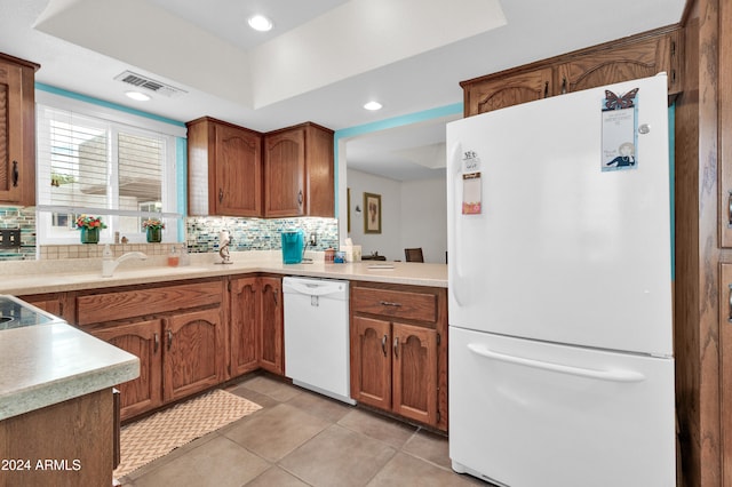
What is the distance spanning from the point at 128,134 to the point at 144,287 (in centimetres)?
143

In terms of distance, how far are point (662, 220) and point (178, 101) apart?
290 centimetres

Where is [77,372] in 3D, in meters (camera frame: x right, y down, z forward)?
(-0.48, 0.22, 0.59)

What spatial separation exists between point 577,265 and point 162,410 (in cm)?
244

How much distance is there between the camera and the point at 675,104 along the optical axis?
1.77m

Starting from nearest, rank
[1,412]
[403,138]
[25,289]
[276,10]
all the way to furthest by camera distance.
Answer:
[1,412] < [25,289] < [276,10] < [403,138]

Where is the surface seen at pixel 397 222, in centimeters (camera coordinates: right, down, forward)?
(69, -46, 770)

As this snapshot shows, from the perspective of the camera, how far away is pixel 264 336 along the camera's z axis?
8.89 feet

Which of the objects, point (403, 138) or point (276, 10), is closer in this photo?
point (276, 10)

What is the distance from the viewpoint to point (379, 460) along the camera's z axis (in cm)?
175

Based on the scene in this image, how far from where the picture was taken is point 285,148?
3260 millimetres

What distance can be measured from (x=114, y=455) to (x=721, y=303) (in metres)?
1.77

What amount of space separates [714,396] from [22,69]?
3578 millimetres

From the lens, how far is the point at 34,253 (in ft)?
7.39

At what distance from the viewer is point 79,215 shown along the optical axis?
249cm

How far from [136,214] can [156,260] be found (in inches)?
15.5

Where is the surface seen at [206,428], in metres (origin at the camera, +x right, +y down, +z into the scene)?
(-0.92, 1.07, 2.02)

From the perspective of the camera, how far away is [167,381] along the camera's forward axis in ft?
7.18

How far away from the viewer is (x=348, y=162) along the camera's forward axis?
549cm

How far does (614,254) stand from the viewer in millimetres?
1226

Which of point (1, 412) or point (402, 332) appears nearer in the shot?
point (1, 412)

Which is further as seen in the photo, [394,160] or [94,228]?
[394,160]

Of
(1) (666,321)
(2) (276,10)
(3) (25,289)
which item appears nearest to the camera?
(1) (666,321)
